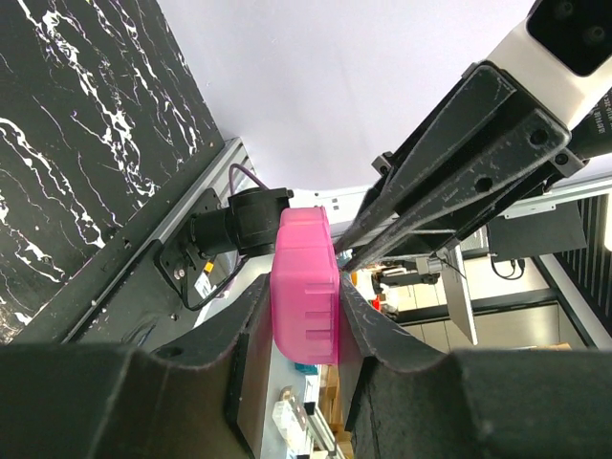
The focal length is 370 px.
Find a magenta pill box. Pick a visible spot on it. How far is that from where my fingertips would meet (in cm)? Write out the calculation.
Where the fingertips would meet: at (302, 281), depth ≈ 14.9 cm
Magenta pill box: at (304, 279), depth ≈ 12.4 cm
Forward = object depth - fingertip depth = 12.4 - 14.9 = -2.5 cm
Right of the fingertips ≈ 0.1 cm
Down from the fingertips ≈ -0.4 cm
Total distance = √(forward² + right² + down²) = √((-2.5)² + 0.1² + (-0.4)²) = 2.5 cm
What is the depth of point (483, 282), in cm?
493.2
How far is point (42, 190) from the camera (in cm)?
33.1
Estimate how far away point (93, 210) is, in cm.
38.1
